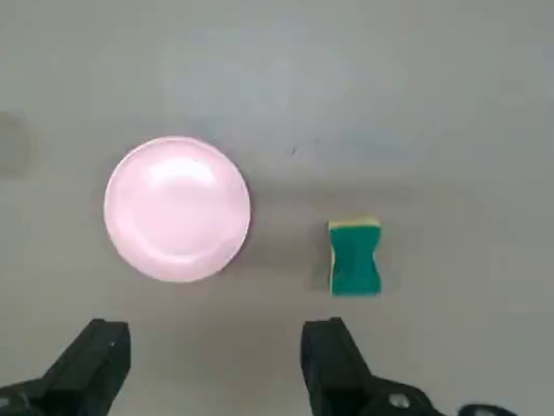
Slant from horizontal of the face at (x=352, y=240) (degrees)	5
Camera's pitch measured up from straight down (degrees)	11
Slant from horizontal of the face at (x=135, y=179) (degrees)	20
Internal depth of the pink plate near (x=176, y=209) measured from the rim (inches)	0.6
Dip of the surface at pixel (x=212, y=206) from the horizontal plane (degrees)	5
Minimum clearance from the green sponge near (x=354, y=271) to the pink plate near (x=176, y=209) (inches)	4.2
